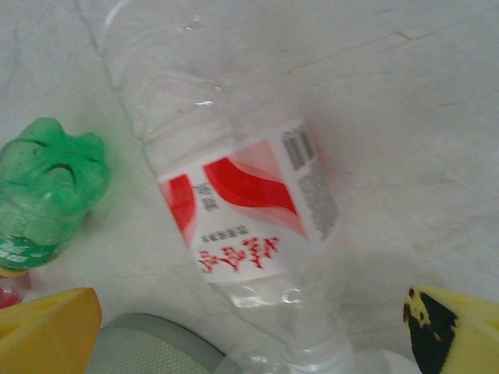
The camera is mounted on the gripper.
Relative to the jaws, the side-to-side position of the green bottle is 12 centimeters to the left.
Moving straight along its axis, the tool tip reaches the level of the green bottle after 10 centimeters.
